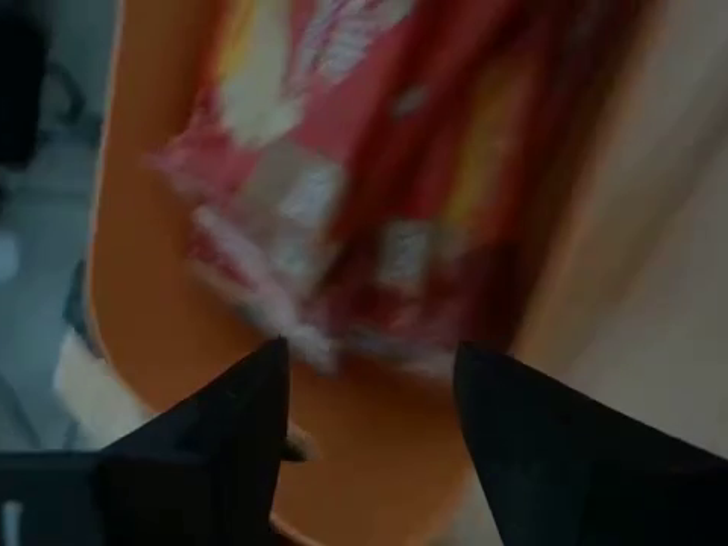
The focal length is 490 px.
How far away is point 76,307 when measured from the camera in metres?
0.408

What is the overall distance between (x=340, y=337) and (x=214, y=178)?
0.264ft

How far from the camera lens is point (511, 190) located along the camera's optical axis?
18.5 cm

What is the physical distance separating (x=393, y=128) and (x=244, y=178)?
0.058 m

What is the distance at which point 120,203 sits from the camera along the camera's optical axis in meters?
0.215

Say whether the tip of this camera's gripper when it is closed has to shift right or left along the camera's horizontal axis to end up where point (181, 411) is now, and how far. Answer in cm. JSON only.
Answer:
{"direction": "left", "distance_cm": 2.9}

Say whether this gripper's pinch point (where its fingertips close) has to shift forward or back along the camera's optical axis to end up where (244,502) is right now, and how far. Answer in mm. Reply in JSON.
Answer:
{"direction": "back", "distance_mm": 40}

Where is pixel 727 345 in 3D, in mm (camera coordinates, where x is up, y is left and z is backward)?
(-28, -142, -200)

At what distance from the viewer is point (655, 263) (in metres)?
0.209

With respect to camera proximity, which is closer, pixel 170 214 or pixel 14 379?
pixel 170 214

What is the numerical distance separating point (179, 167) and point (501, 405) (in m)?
0.159

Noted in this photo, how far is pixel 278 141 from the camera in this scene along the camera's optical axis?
0.562 ft

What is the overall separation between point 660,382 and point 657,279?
43mm

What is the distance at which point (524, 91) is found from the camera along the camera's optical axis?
0.176 metres

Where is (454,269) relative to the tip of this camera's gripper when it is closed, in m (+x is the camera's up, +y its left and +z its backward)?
(0.022, -0.031, -0.079)

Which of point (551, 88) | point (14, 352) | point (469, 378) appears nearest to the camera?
point (469, 378)

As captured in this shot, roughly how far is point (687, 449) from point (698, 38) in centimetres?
19.4

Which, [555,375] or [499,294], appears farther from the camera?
[555,375]

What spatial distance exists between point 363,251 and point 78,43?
2065 millimetres

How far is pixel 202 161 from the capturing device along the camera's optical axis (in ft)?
0.621

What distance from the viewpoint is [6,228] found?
2142 mm

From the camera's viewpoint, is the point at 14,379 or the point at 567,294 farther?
the point at 14,379

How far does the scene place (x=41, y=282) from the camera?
2.035 meters

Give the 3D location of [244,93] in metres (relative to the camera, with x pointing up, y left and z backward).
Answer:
(0.068, 0.045, -0.183)

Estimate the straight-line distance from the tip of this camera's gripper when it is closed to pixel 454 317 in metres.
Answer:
0.091

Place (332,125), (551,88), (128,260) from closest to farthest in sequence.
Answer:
(332,125)
(551,88)
(128,260)

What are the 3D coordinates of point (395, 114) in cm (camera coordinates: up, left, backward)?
(5.1, -1.0, -15.9)
